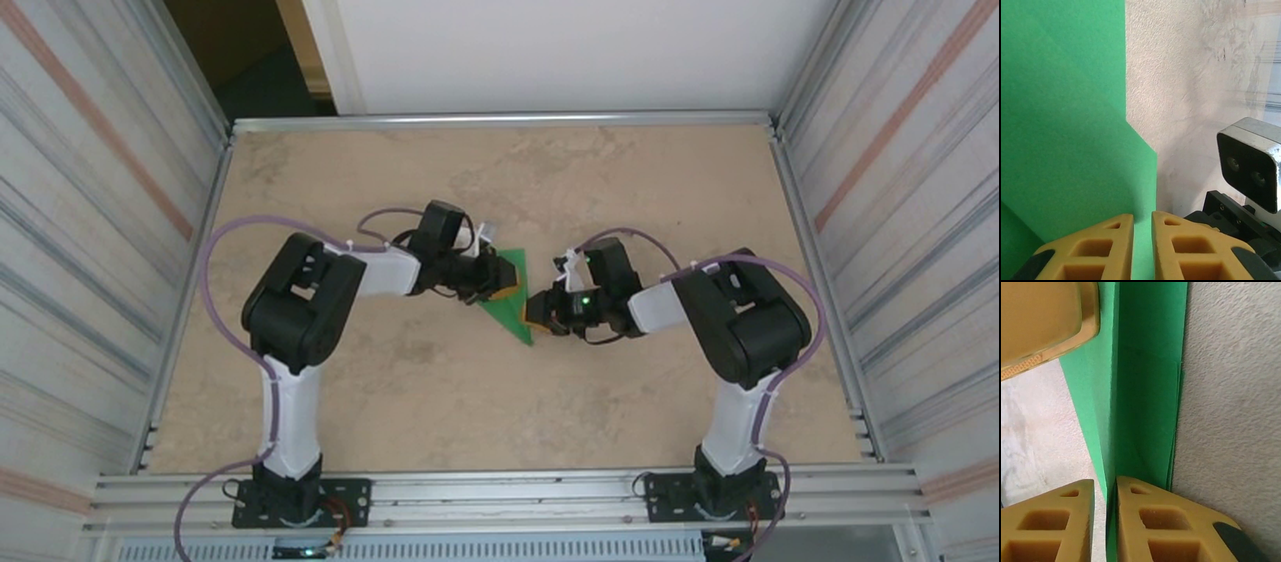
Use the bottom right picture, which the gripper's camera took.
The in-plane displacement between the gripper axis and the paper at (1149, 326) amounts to 1.2 centimeters to the right and 5.3 centimeters up.
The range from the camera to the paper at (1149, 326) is 7.9 centimeters.
